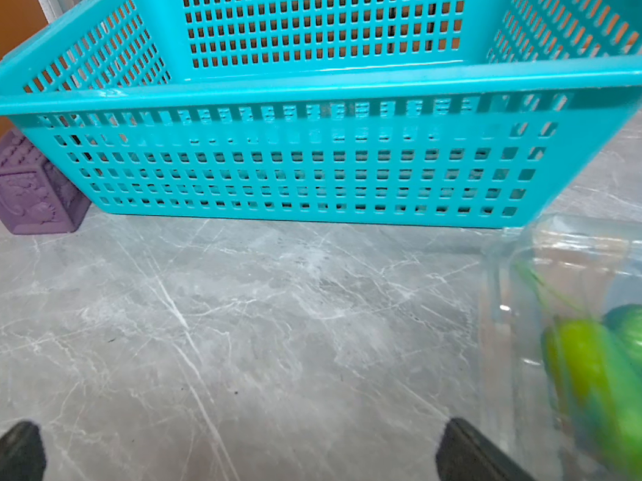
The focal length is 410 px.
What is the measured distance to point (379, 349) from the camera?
0.21 metres

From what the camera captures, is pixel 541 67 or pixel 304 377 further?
pixel 304 377

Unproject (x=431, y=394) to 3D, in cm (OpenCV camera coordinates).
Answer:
(4.5, 6.2, 19.4)

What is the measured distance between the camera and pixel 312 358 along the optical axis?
20.4 cm

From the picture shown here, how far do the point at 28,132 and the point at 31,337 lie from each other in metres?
0.11

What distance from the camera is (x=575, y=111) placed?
0.600ft

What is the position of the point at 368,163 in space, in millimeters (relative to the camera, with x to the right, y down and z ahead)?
(23, -38, 218)

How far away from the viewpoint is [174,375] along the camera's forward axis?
198 mm

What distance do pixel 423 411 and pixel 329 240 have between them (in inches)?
4.12

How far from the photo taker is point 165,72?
39.9cm

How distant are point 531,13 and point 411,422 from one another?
0.888 ft

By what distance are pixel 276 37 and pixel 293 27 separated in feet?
0.06

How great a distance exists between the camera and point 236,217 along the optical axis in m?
0.27

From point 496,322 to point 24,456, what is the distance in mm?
200

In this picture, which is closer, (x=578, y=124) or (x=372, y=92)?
(x=372, y=92)

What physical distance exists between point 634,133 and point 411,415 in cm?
25.7

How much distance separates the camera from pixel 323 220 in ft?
0.88

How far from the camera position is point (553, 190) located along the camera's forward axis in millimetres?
228

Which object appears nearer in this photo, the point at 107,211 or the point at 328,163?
the point at 328,163

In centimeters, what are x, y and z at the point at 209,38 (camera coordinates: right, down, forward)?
(-11.6, -19.6, 39.8)

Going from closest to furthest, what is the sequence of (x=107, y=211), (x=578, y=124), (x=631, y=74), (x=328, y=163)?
(x=631, y=74) → (x=578, y=124) → (x=328, y=163) → (x=107, y=211)

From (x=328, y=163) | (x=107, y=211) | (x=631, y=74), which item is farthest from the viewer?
(x=107, y=211)

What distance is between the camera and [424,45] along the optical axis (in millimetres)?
389
